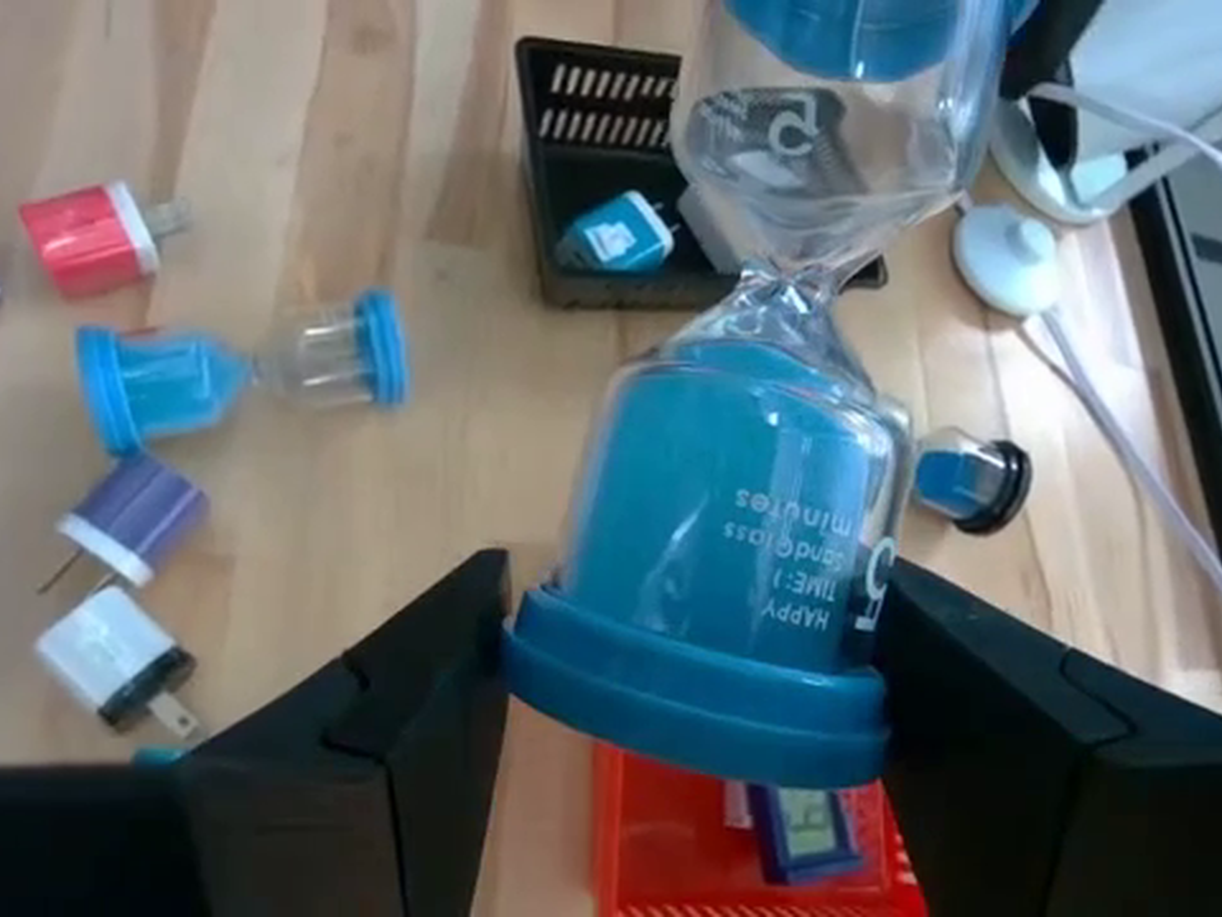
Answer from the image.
### Is the purple plug block near [136, 518] less than 6.4 cm wide?
Yep.

### Does the blue sand timer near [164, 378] need to move down or up in the image so that it reaches the purple plug block near [136, 518]?
Down.

### The camera is staying still. Which way should the blue sand timer move so it's centred from side to side in the photo?
Right.

